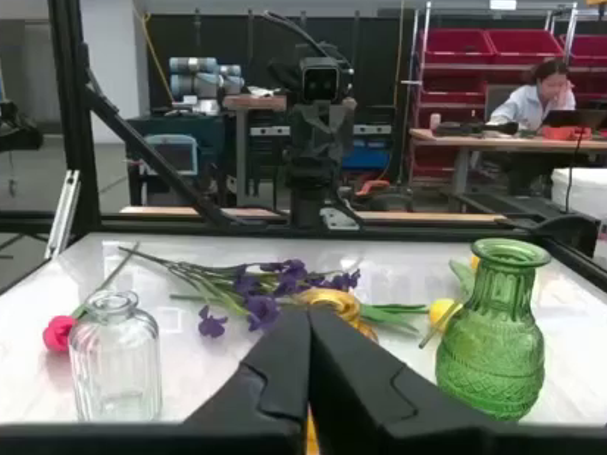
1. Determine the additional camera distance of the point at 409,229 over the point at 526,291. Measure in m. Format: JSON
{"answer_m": 0.46}
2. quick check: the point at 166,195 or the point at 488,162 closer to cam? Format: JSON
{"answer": "point at 166,195"}
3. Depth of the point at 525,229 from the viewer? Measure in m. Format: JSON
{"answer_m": 0.78}
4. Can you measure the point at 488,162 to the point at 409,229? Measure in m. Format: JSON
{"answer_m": 2.98}
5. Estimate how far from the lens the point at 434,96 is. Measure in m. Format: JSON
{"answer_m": 3.94}
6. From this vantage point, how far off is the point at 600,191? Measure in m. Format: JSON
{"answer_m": 2.68}
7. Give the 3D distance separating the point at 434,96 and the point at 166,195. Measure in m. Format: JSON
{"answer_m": 2.33}
